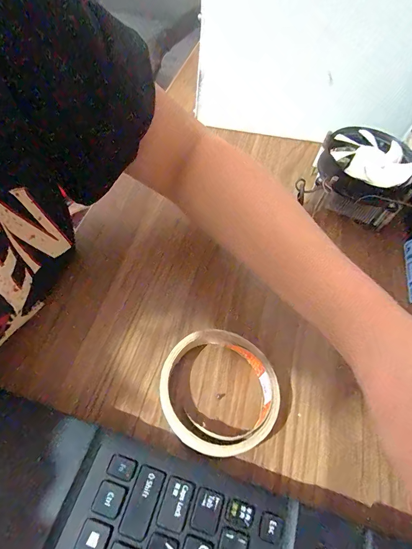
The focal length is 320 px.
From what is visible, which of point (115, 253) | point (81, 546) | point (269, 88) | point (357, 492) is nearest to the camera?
point (81, 546)

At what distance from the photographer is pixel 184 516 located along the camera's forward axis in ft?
0.609

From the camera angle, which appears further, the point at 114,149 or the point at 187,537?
the point at 114,149

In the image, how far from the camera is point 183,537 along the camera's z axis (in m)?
0.181

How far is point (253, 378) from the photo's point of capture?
10.19 inches

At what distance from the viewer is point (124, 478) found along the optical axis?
192mm

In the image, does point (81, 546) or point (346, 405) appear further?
point (346, 405)

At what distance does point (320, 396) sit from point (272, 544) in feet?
0.346

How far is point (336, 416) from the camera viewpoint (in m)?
0.247

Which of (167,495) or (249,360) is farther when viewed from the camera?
(249,360)

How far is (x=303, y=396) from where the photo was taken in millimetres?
253

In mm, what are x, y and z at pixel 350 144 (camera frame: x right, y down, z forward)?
(157, -140, 342)

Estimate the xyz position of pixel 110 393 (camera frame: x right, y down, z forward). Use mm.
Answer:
(-75, 93, 246)

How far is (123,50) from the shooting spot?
0.202m

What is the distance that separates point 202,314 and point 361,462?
0.166 meters

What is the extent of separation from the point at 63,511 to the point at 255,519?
11.2cm

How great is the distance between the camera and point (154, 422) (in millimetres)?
235

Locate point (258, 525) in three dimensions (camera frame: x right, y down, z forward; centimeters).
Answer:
(3.1, 14.9, 18.6)

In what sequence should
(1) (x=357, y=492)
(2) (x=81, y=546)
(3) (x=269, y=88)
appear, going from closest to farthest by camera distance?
1. (2) (x=81, y=546)
2. (1) (x=357, y=492)
3. (3) (x=269, y=88)

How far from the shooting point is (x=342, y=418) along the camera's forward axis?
0.246 metres

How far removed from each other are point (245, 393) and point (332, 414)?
0.069m

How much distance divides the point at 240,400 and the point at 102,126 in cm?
23.5

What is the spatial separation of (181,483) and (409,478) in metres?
0.129
